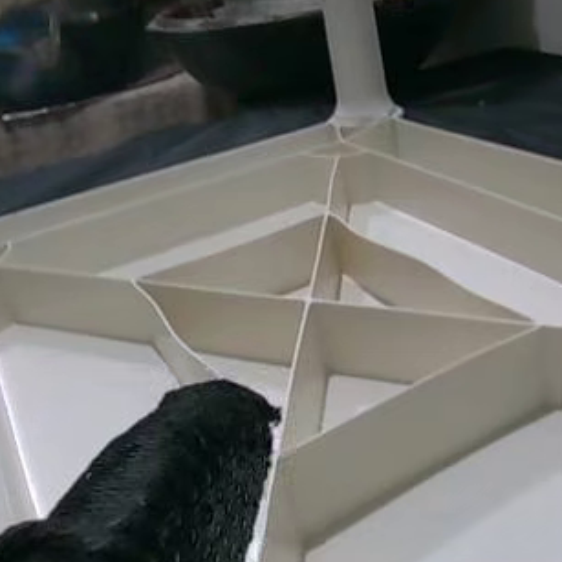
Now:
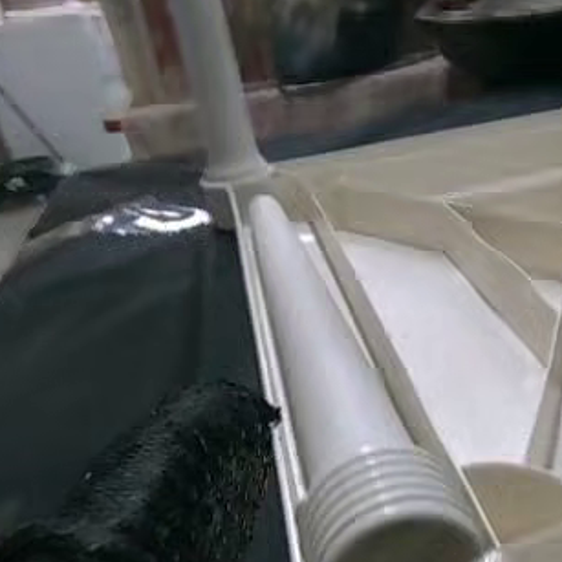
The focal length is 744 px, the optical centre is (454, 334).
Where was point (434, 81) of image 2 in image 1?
[191, 97]
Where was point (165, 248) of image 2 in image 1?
out of view
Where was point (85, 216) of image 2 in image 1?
out of view
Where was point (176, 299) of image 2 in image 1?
out of view
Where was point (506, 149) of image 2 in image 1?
[227, 191]
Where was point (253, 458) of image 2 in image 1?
on the gripper
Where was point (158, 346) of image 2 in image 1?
out of view
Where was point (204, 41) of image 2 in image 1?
out of view
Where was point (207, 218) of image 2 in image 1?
out of view
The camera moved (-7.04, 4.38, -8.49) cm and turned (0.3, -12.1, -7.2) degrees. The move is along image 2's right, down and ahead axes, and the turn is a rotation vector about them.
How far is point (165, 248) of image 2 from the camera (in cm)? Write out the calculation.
Match in image 1: out of view, so can't triangulate
Estimated depth ~ 53.2 cm
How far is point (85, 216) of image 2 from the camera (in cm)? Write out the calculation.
Match in image 1: out of view, so can't triangulate
Estimated depth ~ 62.7 cm
